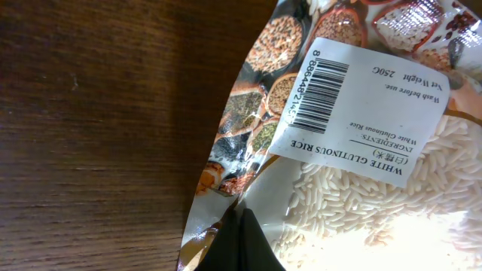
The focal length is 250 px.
The breadth of the white label is about 2 inches.
The distance between the lens and the white label is 3 inches.
The distance between the camera and the packet comes out to 3 inches.
